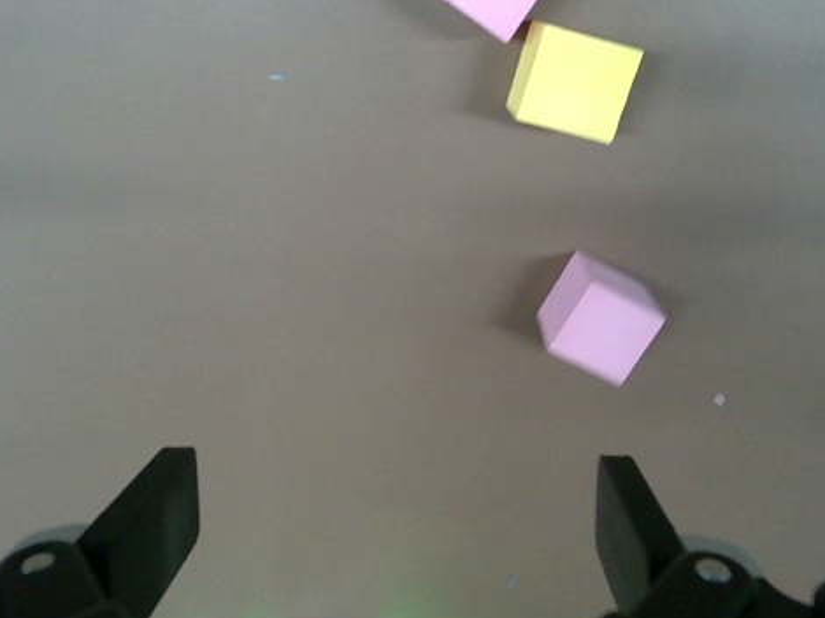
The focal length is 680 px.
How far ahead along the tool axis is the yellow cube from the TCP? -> About 27.0 cm
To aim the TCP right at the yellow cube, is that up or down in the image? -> Up
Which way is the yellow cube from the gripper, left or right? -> Right
